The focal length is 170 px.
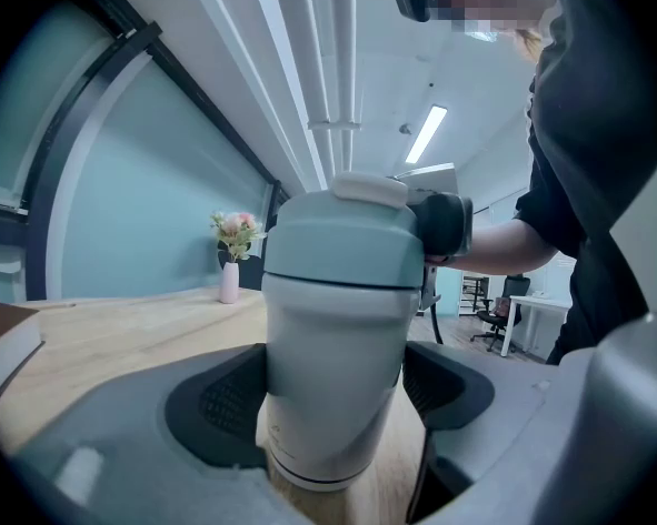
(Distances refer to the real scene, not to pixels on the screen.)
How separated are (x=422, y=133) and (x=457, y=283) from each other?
319.4 cm

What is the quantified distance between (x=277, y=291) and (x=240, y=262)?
112.3 cm

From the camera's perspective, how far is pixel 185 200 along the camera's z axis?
776mm

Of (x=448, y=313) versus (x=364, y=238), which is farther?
(x=448, y=313)

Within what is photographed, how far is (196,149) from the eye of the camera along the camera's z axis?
75.4 centimetres

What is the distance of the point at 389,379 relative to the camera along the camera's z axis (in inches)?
2.63

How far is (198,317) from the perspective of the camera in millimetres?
320

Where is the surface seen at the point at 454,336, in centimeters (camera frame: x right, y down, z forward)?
(188.1, 111.8, 203.2)

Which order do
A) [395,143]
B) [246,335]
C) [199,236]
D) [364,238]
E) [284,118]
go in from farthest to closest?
[395,143], [284,118], [199,236], [246,335], [364,238]

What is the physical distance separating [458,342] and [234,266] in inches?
106.98

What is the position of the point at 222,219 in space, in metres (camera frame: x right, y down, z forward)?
(-0.348, -0.144, 0.494)

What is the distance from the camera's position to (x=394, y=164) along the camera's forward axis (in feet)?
10.67

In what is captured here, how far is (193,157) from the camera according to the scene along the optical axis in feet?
2.48

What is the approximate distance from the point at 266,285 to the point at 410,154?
3108mm

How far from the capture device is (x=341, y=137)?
1272 mm

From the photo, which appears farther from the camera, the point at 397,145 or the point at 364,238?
the point at 397,145

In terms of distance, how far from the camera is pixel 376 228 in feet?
0.17

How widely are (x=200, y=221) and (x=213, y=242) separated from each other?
7.52 inches

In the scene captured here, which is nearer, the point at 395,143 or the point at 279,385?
the point at 279,385

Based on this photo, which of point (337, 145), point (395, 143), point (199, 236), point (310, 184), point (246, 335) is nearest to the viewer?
point (246, 335)

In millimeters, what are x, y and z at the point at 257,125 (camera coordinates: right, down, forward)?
(-495, -948, 926)

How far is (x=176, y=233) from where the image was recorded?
75.4 cm

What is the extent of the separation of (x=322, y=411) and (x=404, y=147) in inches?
146.87
